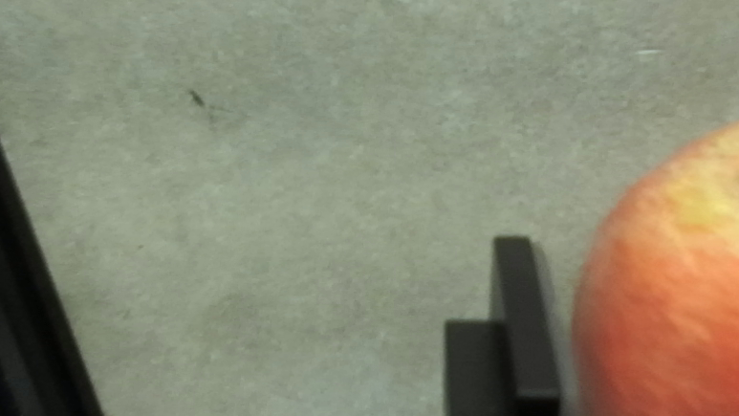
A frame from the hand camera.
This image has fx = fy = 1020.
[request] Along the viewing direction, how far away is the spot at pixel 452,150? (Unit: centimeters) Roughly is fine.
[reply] 21
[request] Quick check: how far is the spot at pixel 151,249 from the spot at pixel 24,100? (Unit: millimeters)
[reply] 43
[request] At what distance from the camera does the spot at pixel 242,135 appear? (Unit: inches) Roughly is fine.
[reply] 9
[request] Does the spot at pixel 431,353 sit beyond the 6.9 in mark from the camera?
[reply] yes
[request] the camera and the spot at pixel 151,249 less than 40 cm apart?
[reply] yes
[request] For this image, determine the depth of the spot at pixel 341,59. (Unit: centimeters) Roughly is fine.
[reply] 21
